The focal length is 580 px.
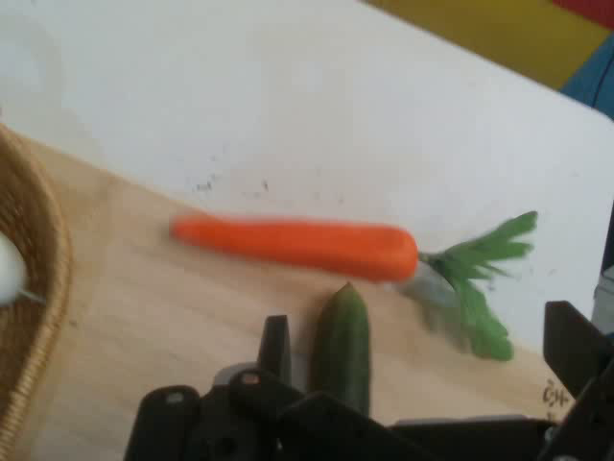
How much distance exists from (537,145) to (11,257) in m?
0.423

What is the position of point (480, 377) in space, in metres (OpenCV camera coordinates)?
(0.122, 0.105, 0.415)

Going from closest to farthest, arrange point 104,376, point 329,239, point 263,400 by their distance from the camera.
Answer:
point 263,400 < point 104,376 < point 329,239

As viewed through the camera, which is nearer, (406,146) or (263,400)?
(263,400)

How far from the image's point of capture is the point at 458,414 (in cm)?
40.2

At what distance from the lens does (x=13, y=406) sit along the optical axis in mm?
274

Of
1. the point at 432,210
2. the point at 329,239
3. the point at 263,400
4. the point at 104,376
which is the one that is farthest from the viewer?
the point at 432,210

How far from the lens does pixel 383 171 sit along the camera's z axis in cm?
47.0

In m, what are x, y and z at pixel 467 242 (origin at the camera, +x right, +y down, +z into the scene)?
(0.125, 0.010, 0.453)

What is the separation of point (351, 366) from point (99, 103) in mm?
269

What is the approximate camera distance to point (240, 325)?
1.286ft

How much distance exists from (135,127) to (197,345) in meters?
0.173

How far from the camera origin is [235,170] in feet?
1.450

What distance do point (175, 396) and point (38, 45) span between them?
16.24 inches

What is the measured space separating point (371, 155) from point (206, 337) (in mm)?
200

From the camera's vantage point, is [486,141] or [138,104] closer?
[138,104]

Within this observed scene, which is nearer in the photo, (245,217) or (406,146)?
(245,217)

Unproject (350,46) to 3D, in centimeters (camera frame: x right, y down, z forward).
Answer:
(3.8, -16.2, 51.5)

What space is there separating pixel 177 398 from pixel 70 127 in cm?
35.8

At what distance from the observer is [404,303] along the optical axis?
0.425 meters

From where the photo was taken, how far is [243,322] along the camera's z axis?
393mm

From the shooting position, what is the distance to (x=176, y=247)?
404mm

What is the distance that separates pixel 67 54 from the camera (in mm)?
451
